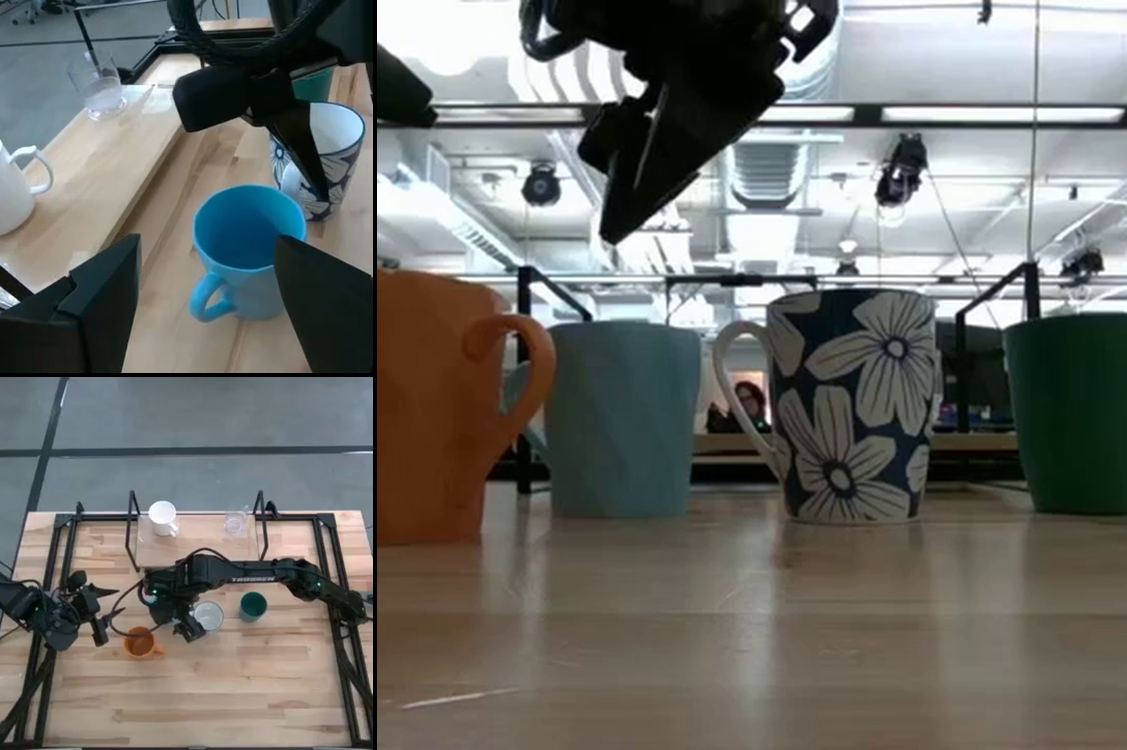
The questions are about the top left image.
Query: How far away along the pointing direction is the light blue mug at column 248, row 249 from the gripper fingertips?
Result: The light blue mug at column 248, row 249: 19.9 cm.
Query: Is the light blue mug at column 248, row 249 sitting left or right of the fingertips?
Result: From what I can see, right.
